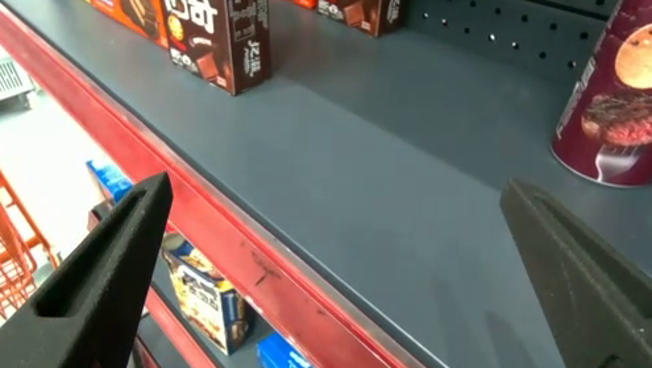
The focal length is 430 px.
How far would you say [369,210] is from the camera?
0.957ft

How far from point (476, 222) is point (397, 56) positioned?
0.237 metres

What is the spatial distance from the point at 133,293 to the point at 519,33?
1.457 feet

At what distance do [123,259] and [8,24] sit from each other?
1.840ft

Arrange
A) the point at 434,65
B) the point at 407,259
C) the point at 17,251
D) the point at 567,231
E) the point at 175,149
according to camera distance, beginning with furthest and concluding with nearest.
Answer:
1. the point at 17,251
2. the point at 434,65
3. the point at 175,149
4. the point at 407,259
5. the point at 567,231

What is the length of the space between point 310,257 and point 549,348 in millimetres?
137

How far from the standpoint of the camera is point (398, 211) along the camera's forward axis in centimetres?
29.1

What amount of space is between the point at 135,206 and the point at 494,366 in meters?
0.191

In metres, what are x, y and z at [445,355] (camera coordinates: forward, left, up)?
(0.218, -0.061, -0.088)

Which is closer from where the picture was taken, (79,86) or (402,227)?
(402,227)

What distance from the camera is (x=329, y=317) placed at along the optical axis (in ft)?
0.810

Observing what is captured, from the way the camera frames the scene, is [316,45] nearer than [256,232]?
No

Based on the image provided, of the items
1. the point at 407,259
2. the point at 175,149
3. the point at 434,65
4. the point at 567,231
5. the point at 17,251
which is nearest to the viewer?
the point at 567,231

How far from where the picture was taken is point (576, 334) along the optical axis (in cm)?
9.1

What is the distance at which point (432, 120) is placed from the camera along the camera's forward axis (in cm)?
37.1

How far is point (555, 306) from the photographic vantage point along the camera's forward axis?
0.100 metres

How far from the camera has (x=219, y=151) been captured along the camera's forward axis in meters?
0.334

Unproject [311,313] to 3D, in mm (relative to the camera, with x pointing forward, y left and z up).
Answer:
(256, 8, -78)

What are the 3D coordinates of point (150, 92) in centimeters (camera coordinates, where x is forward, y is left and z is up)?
(39.5, 16.1, 8.3)

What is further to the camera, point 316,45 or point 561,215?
point 316,45

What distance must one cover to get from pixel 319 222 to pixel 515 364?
13.7 cm

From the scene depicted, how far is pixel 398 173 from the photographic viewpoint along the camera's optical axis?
0.320 meters

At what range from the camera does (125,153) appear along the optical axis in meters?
0.370
